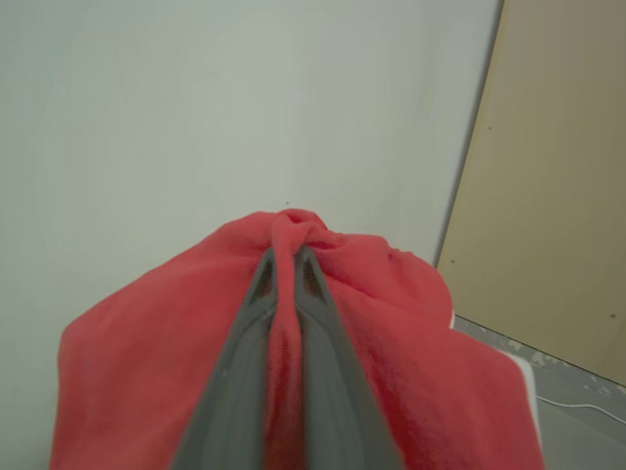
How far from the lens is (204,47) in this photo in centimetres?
40.6

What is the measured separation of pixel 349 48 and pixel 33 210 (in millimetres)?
629

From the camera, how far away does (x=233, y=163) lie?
19.24 inches

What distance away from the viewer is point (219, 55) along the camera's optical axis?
426 millimetres

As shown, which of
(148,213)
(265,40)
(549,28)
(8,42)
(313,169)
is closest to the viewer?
(8,42)

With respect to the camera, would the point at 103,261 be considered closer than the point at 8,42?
No

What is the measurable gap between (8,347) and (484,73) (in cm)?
135.7

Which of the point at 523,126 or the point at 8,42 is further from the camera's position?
the point at 523,126

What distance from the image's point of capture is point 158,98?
1.220 ft

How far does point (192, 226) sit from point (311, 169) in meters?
0.288

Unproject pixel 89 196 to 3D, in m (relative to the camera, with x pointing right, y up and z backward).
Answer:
(-0.253, 0.045, -0.331)

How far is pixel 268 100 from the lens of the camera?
52.2cm

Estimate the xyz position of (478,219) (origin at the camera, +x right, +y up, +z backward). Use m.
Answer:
(0.581, 0.053, -1.158)

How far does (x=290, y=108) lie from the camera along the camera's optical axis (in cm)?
56.7

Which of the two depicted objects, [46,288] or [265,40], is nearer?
[46,288]

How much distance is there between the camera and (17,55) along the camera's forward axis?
0.846 feet

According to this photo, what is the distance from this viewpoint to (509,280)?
1.148 m

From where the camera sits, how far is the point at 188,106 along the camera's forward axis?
407 mm

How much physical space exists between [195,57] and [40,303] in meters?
0.353

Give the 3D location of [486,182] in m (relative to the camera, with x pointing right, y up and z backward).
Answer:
(0.587, 0.178, -1.126)

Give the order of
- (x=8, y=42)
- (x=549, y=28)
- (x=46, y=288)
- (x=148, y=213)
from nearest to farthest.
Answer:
(x=8, y=42)
(x=46, y=288)
(x=148, y=213)
(x=549, y=28)

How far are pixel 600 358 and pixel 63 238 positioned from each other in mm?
1483

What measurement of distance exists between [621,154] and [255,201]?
1.078 m
